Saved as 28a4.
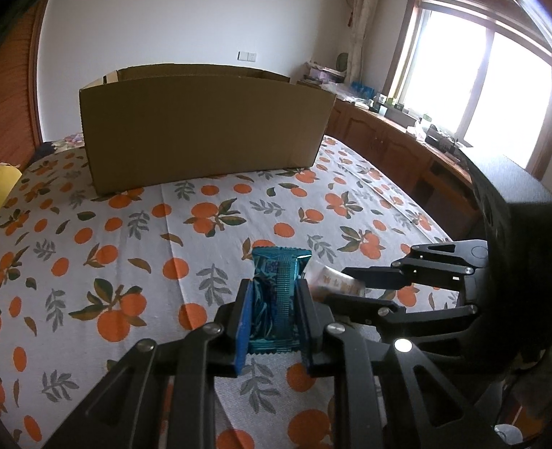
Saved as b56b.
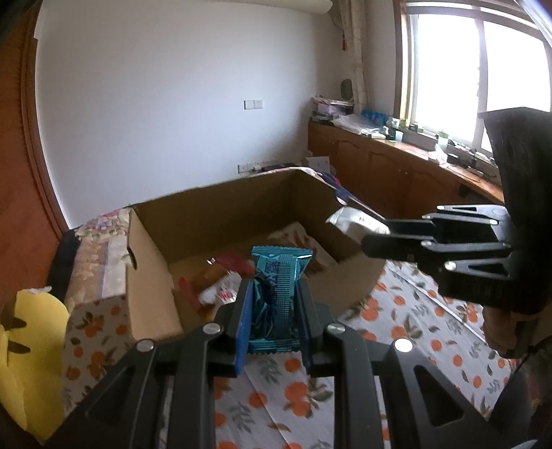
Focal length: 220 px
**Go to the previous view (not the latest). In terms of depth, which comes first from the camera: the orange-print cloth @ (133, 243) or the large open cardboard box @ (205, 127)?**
the orange-print cloth

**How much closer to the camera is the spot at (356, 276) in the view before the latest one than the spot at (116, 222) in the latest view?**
731 millimeters

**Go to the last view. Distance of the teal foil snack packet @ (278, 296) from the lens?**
112 millimeters

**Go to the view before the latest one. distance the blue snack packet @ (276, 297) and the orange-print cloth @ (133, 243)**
135 millimeters

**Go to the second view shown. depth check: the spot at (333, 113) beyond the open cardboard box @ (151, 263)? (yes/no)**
yes

